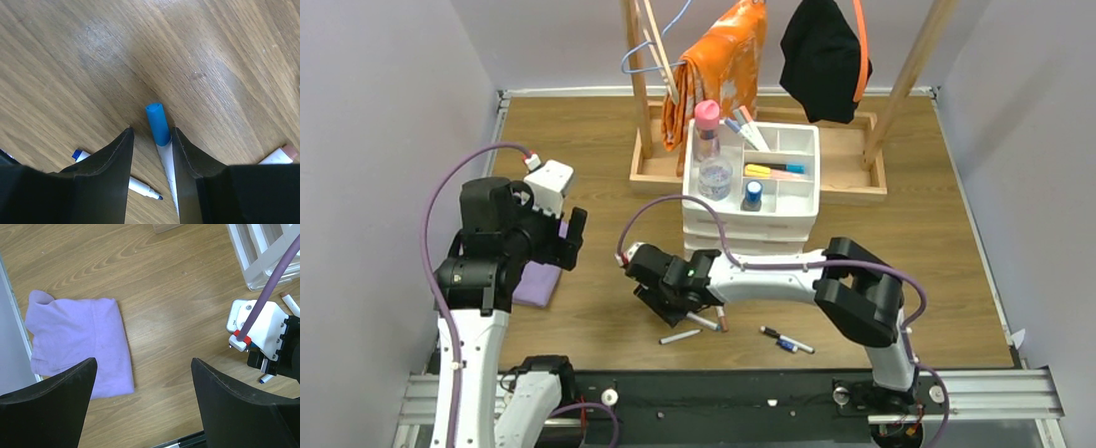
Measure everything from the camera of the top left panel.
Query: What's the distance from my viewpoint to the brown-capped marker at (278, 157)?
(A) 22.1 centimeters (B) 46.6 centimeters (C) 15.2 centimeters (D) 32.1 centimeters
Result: C
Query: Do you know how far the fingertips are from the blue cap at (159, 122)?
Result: 1.4 centimeters
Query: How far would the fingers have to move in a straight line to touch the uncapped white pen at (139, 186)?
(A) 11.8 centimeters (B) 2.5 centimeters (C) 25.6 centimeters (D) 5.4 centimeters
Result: D
